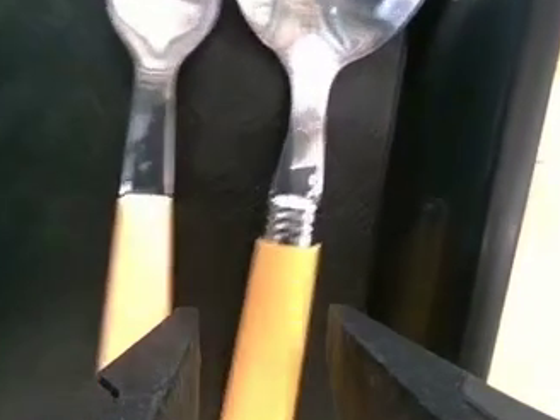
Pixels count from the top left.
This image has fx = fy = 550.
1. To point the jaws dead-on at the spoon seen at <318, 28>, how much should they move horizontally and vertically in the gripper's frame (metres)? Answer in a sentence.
Move the gripper 0.010 metres to the right and 0.055 metres up.
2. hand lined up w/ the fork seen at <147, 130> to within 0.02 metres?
Nope.
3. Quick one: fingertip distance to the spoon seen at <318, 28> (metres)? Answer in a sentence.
Distance is 0.060 metres.
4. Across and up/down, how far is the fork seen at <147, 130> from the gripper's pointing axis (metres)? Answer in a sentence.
To line the gripper up with the fork seen at <147, 130> in its own frame, it should move 0.024 metres to the left and 0.036 metres up.
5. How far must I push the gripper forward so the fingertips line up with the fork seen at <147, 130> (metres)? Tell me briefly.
0.017 metres.
